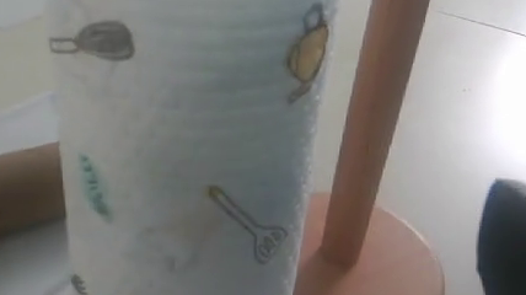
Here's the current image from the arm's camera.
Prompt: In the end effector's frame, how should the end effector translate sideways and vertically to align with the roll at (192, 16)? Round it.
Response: In the gripper's frame, pointing the fingers straight at the roll at (192, 16) calls for a shift of 1 cm left and 4 cm up.

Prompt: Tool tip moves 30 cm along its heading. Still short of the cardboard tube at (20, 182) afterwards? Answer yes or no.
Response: No.

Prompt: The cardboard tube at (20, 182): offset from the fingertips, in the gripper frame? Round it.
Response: Go 14 cm left, 11 cm down and 23 cm forward.

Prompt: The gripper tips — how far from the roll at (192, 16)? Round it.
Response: Around 5 cm, I'd say.

